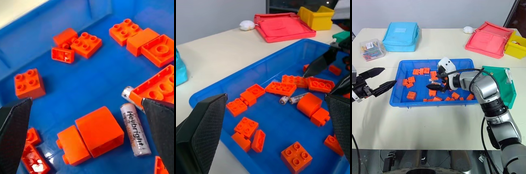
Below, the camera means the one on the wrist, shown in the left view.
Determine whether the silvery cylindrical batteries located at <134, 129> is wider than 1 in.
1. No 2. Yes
1
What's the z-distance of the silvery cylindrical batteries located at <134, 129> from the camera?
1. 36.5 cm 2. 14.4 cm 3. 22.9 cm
2
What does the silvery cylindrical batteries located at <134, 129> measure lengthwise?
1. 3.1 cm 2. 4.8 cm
2
